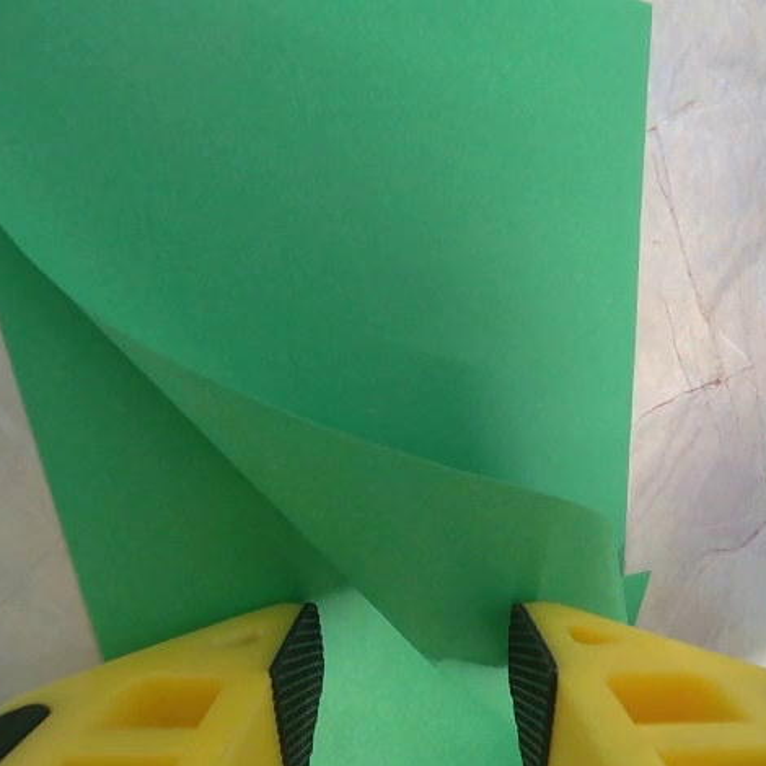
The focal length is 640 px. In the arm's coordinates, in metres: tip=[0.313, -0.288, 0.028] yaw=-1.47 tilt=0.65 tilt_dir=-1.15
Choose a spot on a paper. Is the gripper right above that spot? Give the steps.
Paper: at (310, 248)
Spot straight below the gripper: (383, 610)
Error right in the image ≈ -0.009 m
Error up in the image ≈ 0.055 m
Image right, in the arm's axes = (cos(yaw), sin(yaw)) = (cos(-1.47), sin(-1.47)) = (0.101, -0.995)
Image up, in the arm's axes = (-sin(yaw), cos(yaw)) = (0.995, 0.101)
Move = error right × image right + error up × image up = -0.009 × (0.101, -0.995) + 0.055 × (0.995, 0.101) = (0.054, 0.015) m
Goal = tip + move = (0.313, -0.288) + (0.054, 0.015) = (0.367, -0.273) m
Distance to move = √(0.054² + 0.015²) = 0.056 m
Lined up (within 0.02 m)? 0.056 ≥ 0.02, so no
